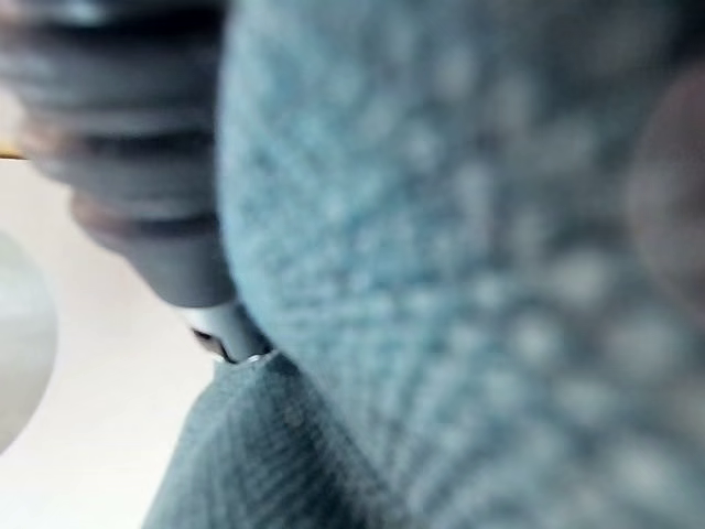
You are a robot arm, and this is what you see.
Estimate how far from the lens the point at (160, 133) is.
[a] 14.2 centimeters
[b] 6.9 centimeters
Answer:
[b] 6.9 centimeters
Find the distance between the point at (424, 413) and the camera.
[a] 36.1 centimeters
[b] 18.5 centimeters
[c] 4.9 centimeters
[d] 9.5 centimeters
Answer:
[c] 4.9 centimeters
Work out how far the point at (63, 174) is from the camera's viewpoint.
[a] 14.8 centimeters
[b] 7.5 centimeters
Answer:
[b] 7.5 centimeters
